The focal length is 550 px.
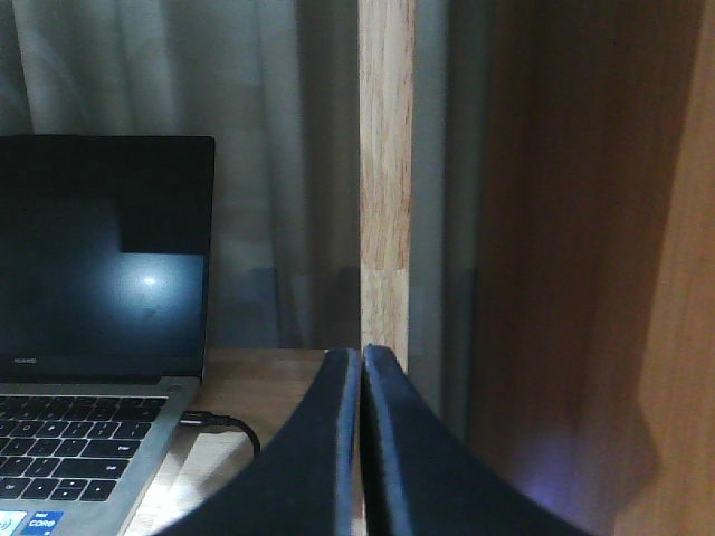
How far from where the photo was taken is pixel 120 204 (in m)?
0.495

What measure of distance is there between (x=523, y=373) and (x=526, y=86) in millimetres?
265

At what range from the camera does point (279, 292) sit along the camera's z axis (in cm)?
60.7

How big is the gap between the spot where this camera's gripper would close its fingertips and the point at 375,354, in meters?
0.013

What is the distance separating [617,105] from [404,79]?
171mm

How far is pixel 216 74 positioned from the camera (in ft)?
1.813

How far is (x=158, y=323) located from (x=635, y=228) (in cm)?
37.3

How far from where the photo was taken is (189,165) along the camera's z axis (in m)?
0.507

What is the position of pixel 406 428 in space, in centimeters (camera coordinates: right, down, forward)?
(0.7, 2.7, 8.4)

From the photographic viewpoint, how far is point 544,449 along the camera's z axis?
0.482 metres

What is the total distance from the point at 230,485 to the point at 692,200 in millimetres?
272

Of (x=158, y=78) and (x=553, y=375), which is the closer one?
(x=553, y=375)

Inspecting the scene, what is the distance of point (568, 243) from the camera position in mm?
387

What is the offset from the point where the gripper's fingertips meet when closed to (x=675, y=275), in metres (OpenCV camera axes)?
(0.155, -0.017, 0.156)

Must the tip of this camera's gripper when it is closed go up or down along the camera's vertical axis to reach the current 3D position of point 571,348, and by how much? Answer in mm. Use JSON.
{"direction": "down", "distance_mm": 41}

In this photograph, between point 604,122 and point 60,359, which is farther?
point 60,359

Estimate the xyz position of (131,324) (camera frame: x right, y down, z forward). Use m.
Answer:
(-0.194, 0.065, 0.479)

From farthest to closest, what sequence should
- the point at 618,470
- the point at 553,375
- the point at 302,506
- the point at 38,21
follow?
1. the point at 38,21
2. the point at 553,375
3. the point at 618,470
4. the point at 302,506

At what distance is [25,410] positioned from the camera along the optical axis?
43.0 centimetres

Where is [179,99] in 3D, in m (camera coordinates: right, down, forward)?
(-0.176, -0.147, 0.552)

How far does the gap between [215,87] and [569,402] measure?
428 mm

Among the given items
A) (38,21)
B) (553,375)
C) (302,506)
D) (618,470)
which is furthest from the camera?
(38,21)

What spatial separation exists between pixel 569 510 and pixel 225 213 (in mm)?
402

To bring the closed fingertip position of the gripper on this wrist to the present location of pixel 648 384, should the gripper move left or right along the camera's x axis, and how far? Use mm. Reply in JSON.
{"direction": "right", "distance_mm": 149}

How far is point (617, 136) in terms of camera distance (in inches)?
12.78

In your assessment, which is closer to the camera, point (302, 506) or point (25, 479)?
point (302, 506)

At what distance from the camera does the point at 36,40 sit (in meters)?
0.547
